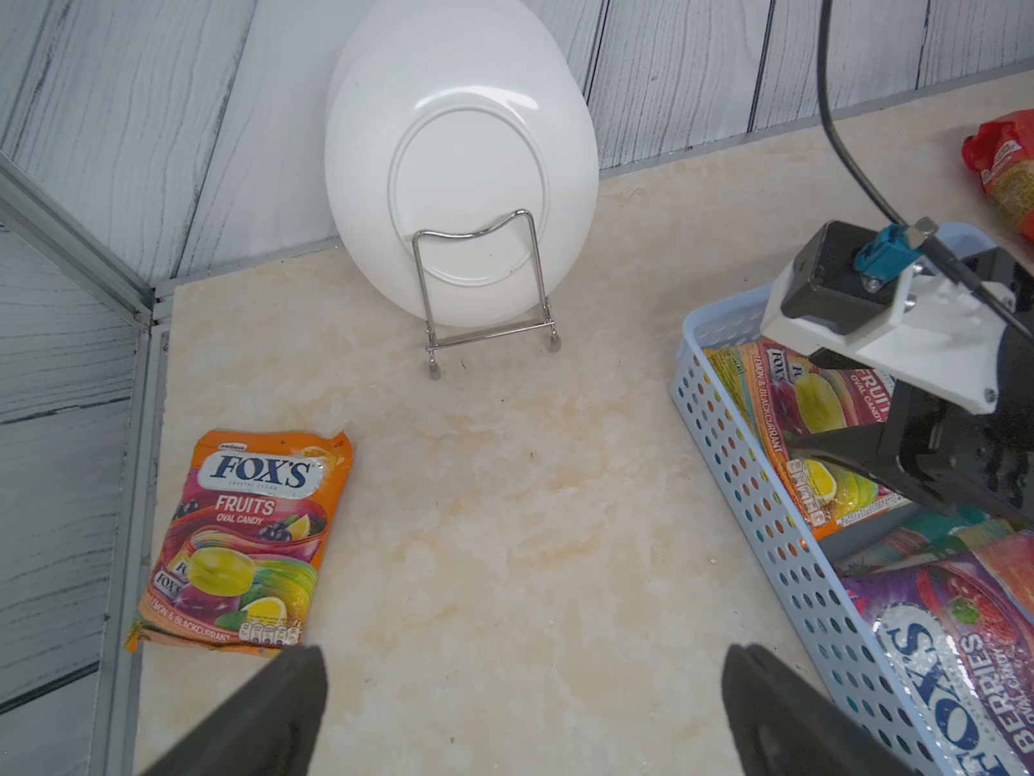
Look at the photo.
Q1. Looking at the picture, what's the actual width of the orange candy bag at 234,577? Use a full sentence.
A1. The orange candy bag at 234,577 has a width of 118 mm.

